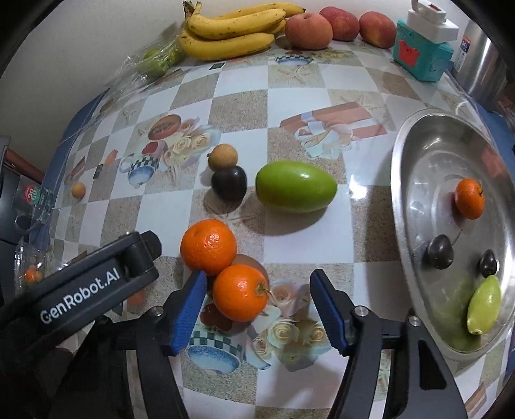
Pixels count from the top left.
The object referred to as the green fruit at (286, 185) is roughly 6 cm long.
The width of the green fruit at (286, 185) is 3 cm.
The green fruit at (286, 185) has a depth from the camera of 12 cm.
